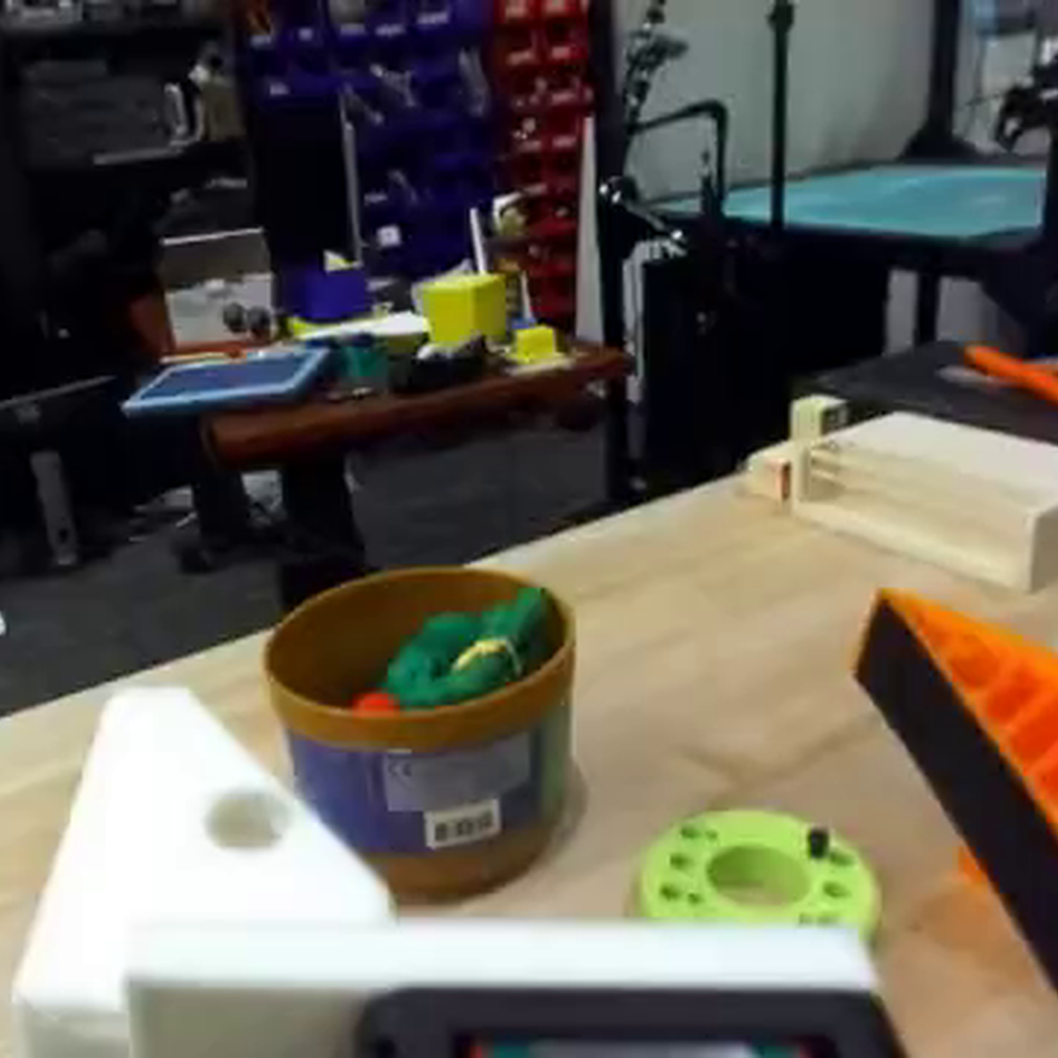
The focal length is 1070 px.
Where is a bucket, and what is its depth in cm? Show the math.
Pixel: (430, 794)
Opposite edges: (283, 734), (571, 734)
Size in pixels = 571 − 283 = 288 px
True size ≈ 12.1 cm
Distance from the camera = focal length × true size ÷ size in pixels = 1070 × 12.1 ÷ 288 = 45.0 cm
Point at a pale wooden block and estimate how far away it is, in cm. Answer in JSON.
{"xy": [959, 483], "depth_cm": 68.5}
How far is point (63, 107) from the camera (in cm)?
353.2
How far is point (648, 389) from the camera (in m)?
2.596
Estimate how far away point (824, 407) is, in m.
0.827
